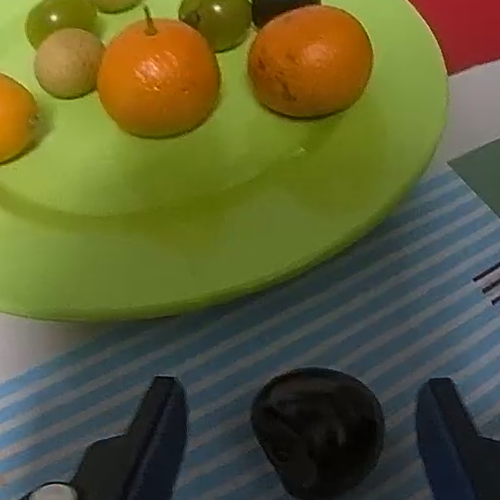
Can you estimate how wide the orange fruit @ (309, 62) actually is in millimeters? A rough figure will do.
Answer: My estimate is 40 mm.
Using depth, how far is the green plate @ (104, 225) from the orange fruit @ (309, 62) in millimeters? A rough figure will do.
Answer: Roughly 77 mm in a straight line.
